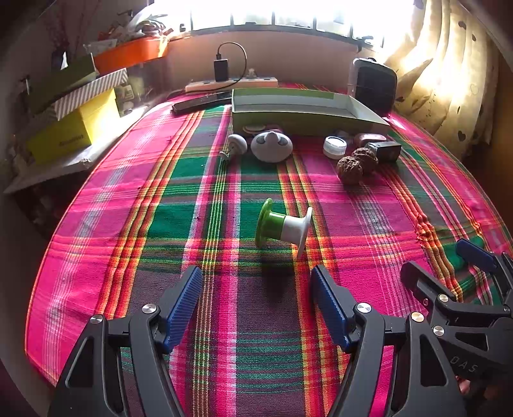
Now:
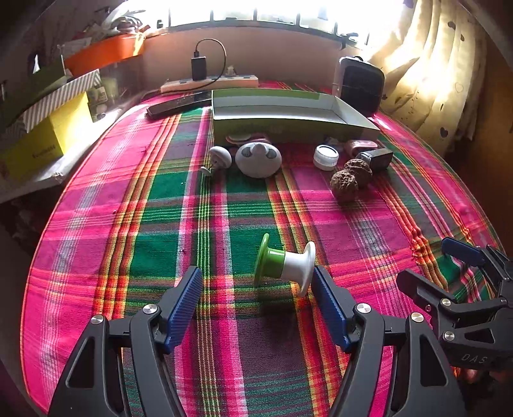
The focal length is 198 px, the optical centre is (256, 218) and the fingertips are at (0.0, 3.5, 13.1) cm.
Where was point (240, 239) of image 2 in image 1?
[249, 210]
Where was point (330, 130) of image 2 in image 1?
[341, 124]
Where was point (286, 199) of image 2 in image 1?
[294, 180]
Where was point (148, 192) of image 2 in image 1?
[171, 172]
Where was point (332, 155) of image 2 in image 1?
[340, 144]
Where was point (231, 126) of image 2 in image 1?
[248, 118]
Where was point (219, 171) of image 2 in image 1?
[235, 156]
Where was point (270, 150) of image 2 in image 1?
[282, 138]
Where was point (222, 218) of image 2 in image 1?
[235, 193]
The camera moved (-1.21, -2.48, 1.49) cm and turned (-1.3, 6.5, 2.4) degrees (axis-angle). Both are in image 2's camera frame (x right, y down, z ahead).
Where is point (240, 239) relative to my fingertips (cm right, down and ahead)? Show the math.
Same point in image 1: (249, 210)
Lens distortion: small
Without the rotation = (249, 210) rotated by (1.3, -6.5, -2.4) degrees = (226, 206)
Parallax in y = 206 - 239 = -33 px
Pixels from centre = 206 - 218 = -12 px
Depth = (focal length * move down - pixels from centre * move ahead) / parallax = (198 * (-2.48) - (-12) * 1.49) / (-33) = (-491.04 - (-17.88)) / (-33) = -473.16 / (-33) = 14.3 cm
Right of the camera = (x - centre x) * depth / focal length = (240 - 256) * 14.3 / 198 = -1.2 cm
Down from the camera = (y - centre y) * depth / focal length = (239 - 218) * 14.3 / 198 = 1.5 cm
Offset = (right, down, depth) - fingertips = (-1.2, 1.5, 14.3) - (0.0, 3.5, 13.1) = (-1.2, -2.0, 1.2) cm
Would the fingertips close on that exact spot? no
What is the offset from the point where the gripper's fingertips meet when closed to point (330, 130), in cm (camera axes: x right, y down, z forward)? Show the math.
Same point in image 1: (341, 124)
Lens distortion: too large to triangulate
Depth by eye ~ 22.3 cm
Right of the camera ~ 9.5 cm
Down from the camera ~ -11.2 cm
Offset = (right, down, depth) - fingertips = (9.5, -11.2, 22.3) - (0.0, 3.5, 13.1) = (9.5, -14.7, 9.2) cm
Would the fingertips close on that exact spot? no
